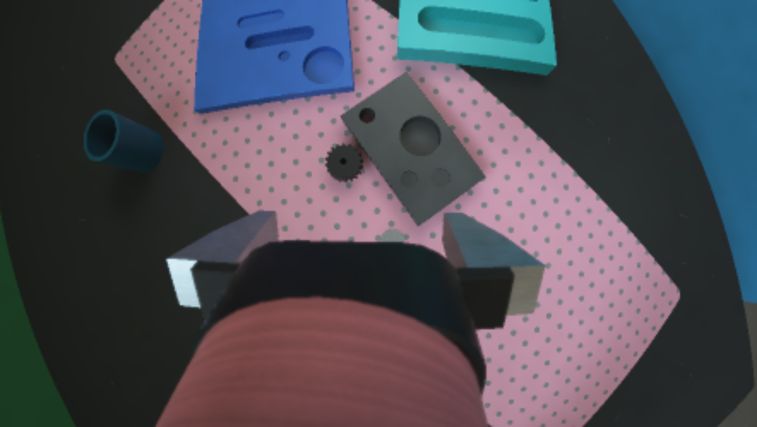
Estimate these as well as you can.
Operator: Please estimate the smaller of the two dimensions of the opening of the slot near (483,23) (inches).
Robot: 1
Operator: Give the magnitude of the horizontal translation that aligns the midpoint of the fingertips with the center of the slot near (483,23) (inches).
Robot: 8
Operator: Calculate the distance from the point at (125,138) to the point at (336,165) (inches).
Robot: 8
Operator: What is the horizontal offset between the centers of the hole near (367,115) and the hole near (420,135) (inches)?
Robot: 2
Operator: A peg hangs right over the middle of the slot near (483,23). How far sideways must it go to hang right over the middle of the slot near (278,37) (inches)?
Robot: 8
